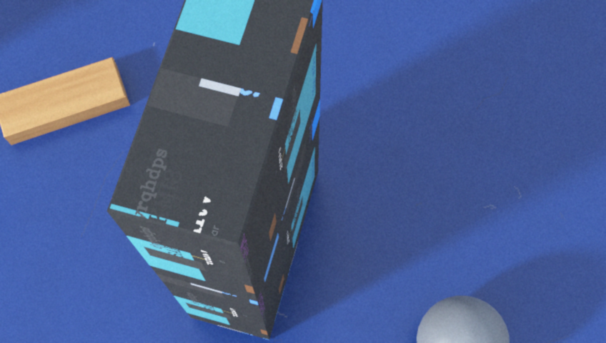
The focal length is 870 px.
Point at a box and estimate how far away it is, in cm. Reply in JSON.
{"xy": [227, 158], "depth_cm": 23.9}
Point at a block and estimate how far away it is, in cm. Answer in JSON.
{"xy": [61, 101], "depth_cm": 42.5}
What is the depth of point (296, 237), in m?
0.400
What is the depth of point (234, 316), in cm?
35.8
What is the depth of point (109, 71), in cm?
43.0
